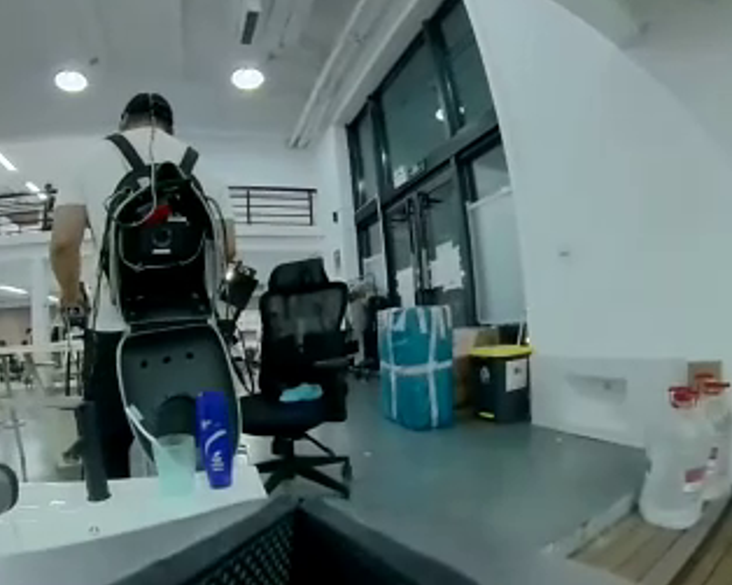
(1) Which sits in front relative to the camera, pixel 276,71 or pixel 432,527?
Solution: Pixel 432,527
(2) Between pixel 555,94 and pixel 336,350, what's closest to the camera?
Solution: Pixel 336,350
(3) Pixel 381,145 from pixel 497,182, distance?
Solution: 2.16 m
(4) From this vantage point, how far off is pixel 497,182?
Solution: 3.22 m
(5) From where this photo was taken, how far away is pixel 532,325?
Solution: 2.51 m
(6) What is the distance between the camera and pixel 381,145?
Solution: 4.83 m
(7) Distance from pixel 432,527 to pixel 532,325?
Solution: 1.78 m
